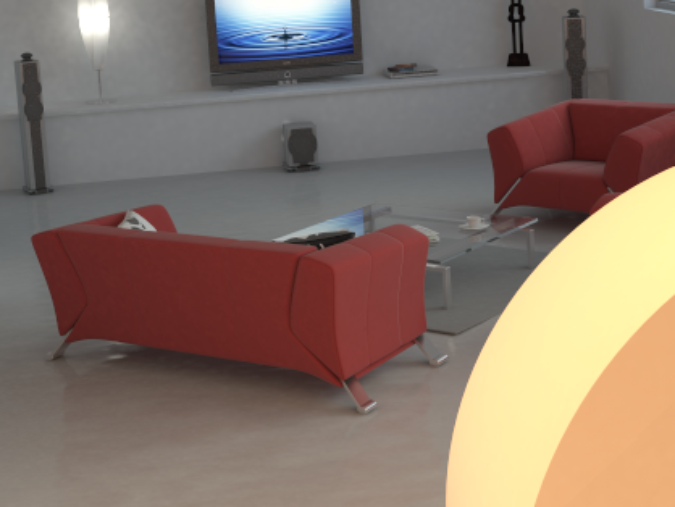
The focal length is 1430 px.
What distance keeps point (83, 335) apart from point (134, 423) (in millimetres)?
932

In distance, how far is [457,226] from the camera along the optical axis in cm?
862

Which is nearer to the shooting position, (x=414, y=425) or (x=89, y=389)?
(x=414, y=425)

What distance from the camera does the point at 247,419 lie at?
650 cm

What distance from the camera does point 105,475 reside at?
19.5ft

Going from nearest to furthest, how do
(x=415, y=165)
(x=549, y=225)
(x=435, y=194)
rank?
(x=549, y=225) → (x=435, y=194) → (x=415, y=165)

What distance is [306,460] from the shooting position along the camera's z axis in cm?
601

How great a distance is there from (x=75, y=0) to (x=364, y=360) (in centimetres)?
677

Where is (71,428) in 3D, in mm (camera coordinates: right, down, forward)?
(-1199, 790, 6472)

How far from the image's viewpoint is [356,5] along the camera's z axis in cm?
1255

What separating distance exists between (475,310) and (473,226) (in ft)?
2.46

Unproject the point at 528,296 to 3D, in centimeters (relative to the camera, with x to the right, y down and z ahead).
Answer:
(37, 8, 290)

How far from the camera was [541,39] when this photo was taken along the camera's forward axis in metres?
13.2

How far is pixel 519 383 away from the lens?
274 centimetres

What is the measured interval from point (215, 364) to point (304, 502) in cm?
178

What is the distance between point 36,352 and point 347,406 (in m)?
1.92

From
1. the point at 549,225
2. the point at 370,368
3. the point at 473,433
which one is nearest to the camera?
the point at 473,433

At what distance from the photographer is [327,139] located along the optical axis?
12.4 meters

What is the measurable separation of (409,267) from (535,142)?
10.3 ft

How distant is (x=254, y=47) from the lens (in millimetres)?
12497

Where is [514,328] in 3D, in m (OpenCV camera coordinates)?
(0.34, 0.14, 2.88)

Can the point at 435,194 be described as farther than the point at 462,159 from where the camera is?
No

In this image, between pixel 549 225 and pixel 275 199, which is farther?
pixel 275 199
